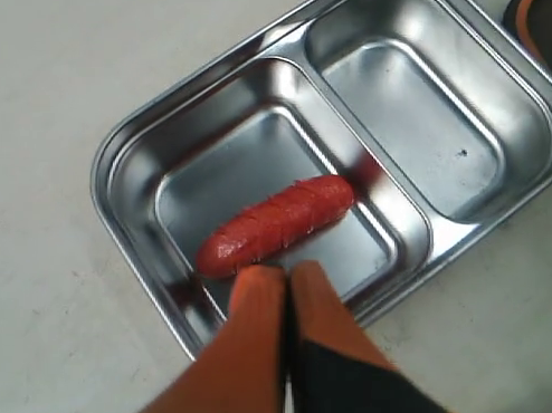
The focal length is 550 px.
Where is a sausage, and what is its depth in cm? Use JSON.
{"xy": [275, 226], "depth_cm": 29.7}
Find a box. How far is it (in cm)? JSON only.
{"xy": [121, 155], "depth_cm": 27.9}
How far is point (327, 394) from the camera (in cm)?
7.0
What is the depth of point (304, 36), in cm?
30.2
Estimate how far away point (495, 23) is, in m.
0.294
